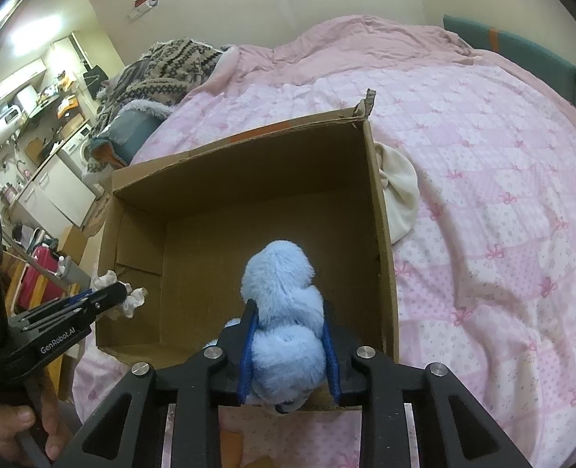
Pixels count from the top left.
Input: nearer the camera? the spot at 292,354 or the spot at 319,83
Output: the spot at 292,354
Input: For this image, determine the depth of the spot at 454,184.
Output: 26.2 centimetres
Input: If you measured from the camera, would the spot at 270,55 or the spot at 170,376 be closer?
Output: the spot at 170,376
Input: What is the distance between the camera and the spot at 476,338?
Output: 15.9 centimetres
Input: Has the spot at 131,233 got more than 40 centimetres of space between it and the camera? True or false?
Output: false
Input: what's the real distance the spot at 319,83 to the spot at 476,338
Output: 78.9 centimetres
Input: Could you work out the distance between the spot at 131,233 and the spot at 454,184?
Output: 42.2 centimetres
